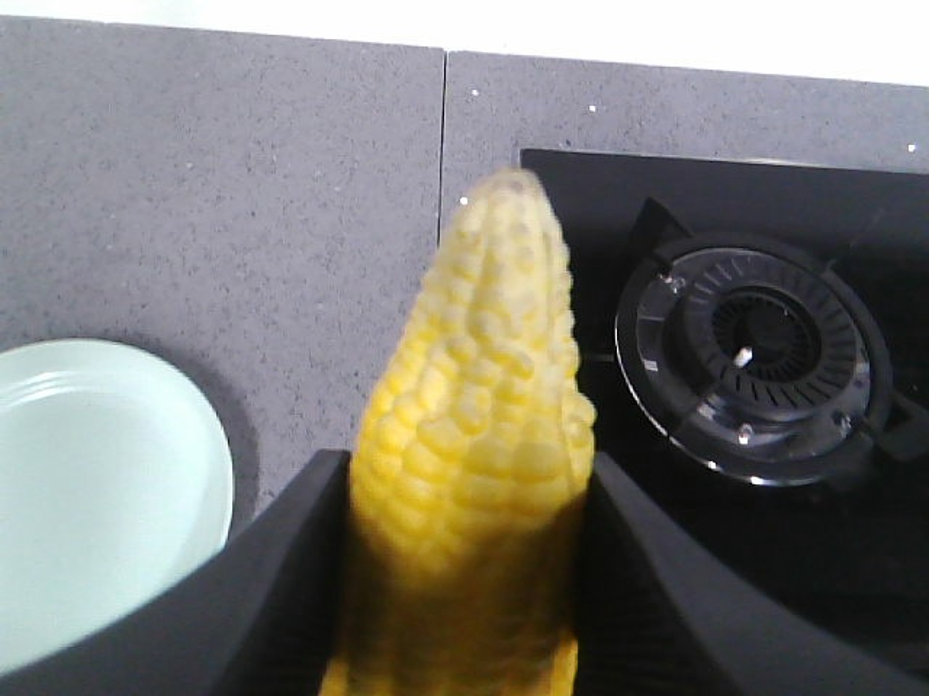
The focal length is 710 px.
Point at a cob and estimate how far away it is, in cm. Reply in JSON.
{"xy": [469, 474], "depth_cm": 9.4}
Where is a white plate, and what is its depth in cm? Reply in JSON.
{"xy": [118, 463], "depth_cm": 40.5}
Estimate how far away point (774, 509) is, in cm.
42.7
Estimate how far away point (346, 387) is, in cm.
44.2
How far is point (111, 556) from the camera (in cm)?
37.9
